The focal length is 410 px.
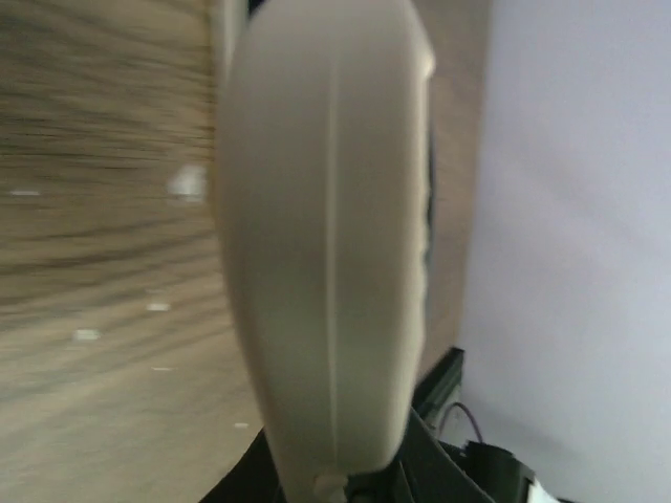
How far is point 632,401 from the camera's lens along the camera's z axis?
0.68 meters

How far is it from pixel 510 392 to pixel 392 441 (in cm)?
80.5

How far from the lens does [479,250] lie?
0.77 metres

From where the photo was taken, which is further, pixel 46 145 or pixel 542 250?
pixel 542 250

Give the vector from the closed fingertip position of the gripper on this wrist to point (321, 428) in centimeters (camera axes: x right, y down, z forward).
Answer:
(-0.3, -1.0, -3.6)

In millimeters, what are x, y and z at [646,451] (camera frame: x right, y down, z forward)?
(509, 326, 675)

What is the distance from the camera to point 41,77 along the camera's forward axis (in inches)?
5.32

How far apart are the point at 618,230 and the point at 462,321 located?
0.30 meters

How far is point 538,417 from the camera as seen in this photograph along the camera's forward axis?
2.460 feet

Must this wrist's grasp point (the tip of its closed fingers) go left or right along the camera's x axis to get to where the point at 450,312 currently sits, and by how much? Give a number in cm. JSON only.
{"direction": "right", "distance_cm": 18.1}

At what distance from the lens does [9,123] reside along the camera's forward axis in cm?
12.9

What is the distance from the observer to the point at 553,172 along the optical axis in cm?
69.8

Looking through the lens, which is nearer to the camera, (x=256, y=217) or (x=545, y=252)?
(x=256, y=217)

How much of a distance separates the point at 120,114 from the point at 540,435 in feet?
2.77

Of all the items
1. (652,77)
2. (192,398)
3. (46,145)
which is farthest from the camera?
(652,77)

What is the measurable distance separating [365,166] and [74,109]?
0.14 metres

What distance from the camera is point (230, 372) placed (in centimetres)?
23.3

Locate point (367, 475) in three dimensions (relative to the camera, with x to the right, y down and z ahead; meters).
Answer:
(0.004, 0.031, 0.058)

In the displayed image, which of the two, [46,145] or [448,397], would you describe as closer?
[46,145]

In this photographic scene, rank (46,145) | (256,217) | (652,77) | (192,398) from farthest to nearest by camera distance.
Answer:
(652,77) > (192,398) > (46,145) > (256,217)

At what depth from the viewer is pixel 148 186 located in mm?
174

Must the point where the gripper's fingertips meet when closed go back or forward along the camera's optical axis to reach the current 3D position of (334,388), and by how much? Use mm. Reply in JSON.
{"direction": "back", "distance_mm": 37}

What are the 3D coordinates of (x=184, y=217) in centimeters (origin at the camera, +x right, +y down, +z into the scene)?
(-7.3, -1.8, 19.2)

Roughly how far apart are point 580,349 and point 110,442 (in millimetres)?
744

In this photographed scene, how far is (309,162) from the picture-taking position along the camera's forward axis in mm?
56

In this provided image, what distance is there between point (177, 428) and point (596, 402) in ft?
2.43

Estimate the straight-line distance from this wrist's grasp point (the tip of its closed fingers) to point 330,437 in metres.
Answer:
0.04
